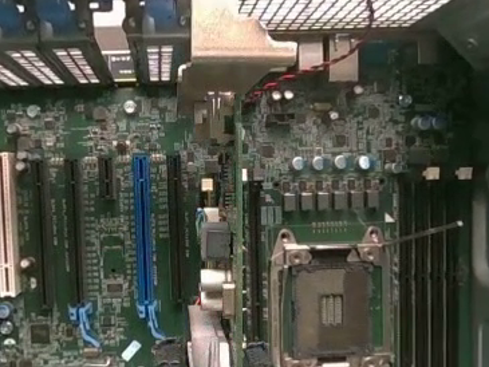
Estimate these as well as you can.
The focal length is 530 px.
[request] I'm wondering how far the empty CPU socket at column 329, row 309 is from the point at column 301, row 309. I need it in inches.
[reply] 0.7 inches
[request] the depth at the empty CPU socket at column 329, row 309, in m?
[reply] 0.335 metres
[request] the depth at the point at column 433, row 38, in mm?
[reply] 319 millimetres
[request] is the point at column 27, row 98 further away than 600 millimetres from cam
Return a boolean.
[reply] false
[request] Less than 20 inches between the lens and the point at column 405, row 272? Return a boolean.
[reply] true
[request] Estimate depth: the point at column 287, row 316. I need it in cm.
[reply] 33.1 centimetres
